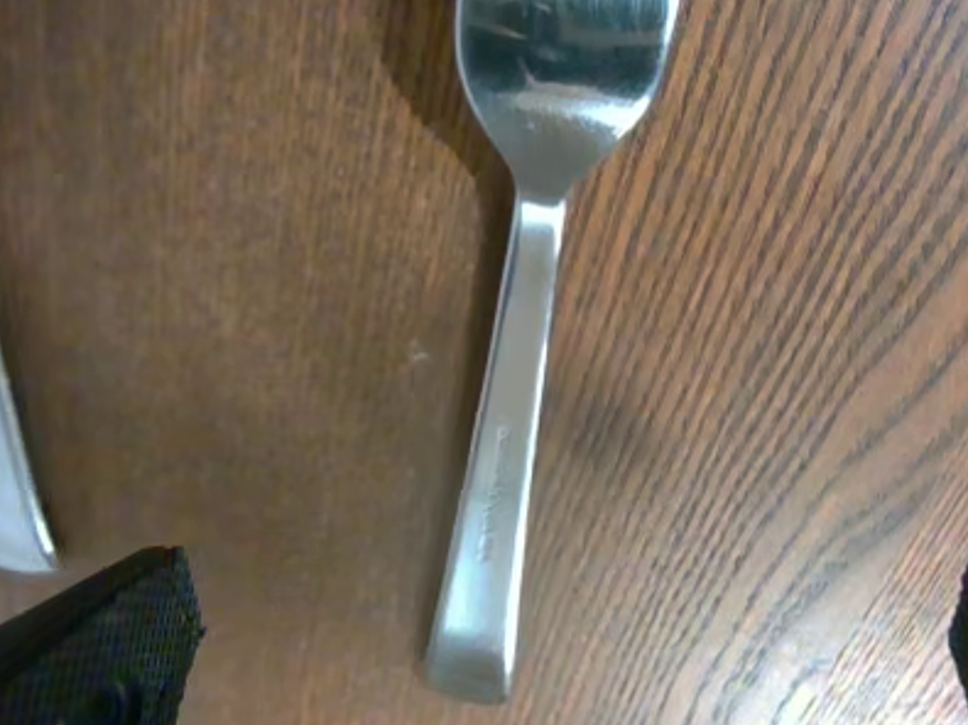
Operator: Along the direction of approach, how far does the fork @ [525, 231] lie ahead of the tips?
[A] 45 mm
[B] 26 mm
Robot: A
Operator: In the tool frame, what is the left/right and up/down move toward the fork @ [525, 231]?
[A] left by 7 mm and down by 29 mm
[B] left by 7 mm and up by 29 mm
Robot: B
